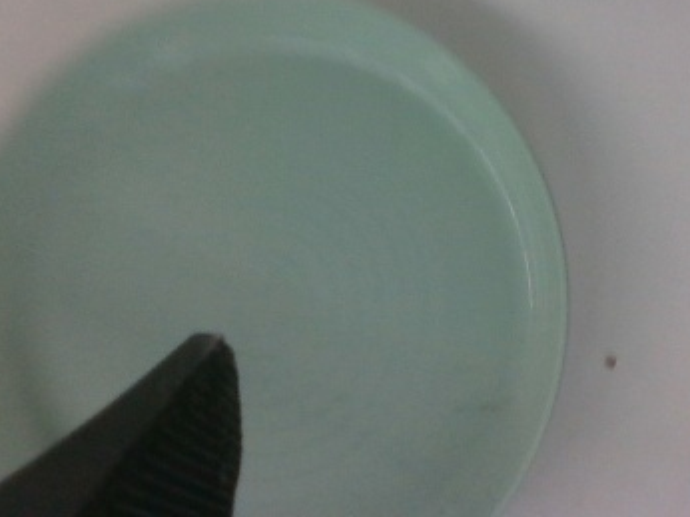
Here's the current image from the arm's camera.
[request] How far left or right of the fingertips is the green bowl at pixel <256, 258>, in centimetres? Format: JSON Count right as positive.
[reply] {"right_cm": -6.2}
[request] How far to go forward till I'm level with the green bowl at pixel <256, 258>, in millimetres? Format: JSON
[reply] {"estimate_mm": 161}
